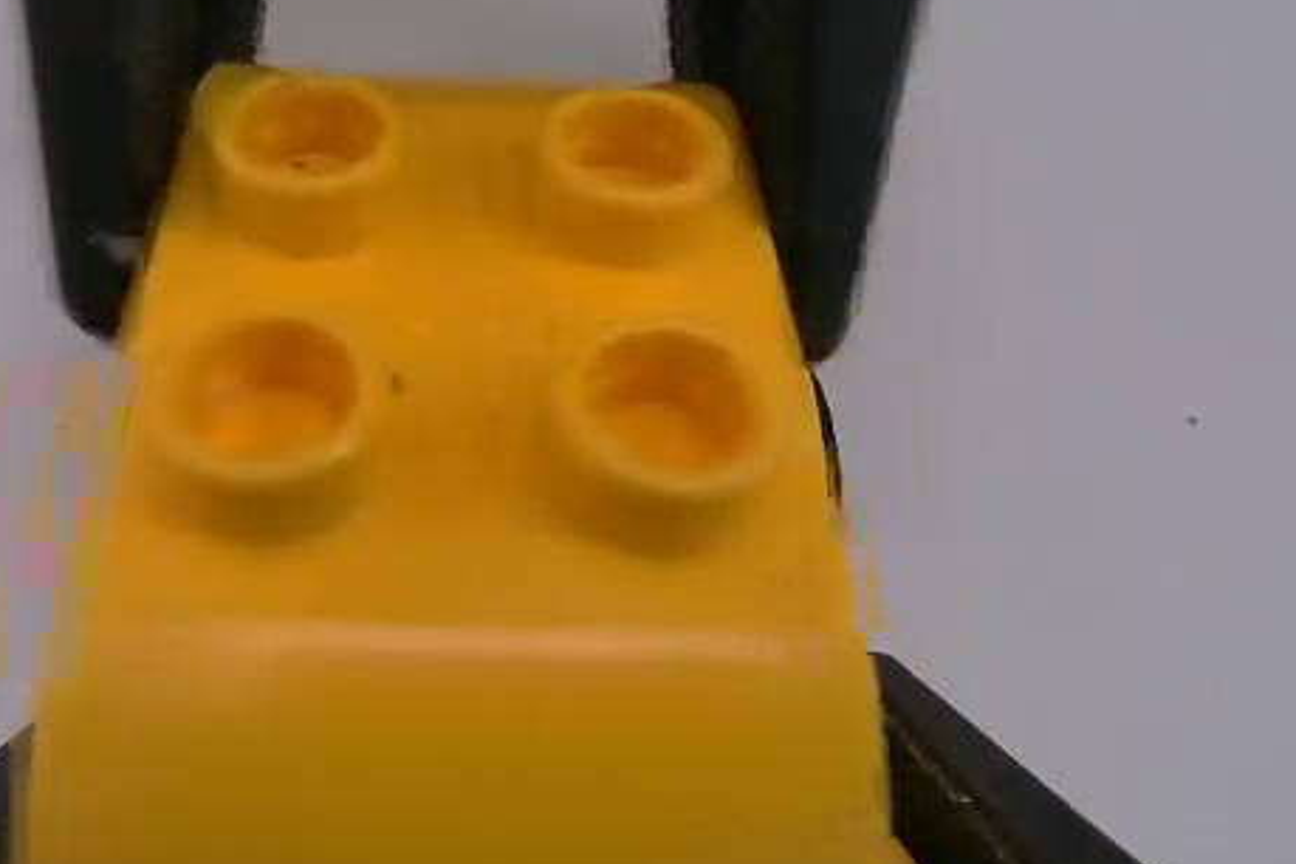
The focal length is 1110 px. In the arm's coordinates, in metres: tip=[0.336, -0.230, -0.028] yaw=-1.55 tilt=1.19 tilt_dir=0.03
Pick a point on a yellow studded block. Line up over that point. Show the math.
Yellow studded block: at (461, 574)
Going straight down, the gripper lands at: (490, 726)
Offset right in the image ≈ 0.002 m
Offset up in the image ≈ -0.016 m (measured in the arm's xy plane; from this camera angle, the point appears above the landing spot)
Image right, in the arm's axes = (cos(yaw), sin(yaw)) = (cos(-1.55), sin(-1.55)) = (0.021, -1.000)
Image up, in the arm's axes = (-sin(yaw), cos(yaw)) = (1.000, 0.021)
Move = offset right · image right + offset up · image up = 0.002 · (0.021, -1.000) + (-0.016) · (1.000, 0.021) = (-0.016, -0.002) m
New position = tip + move = (0.336, -0.230) + (-0.016, -0.002) = (0.320, -0.232) m
Length of the move = √((-0.016)² + (-0.002)²) = 0.016 m
Lined up to begin with (within 0.02 m)? 0.016 < 0.02, so yes
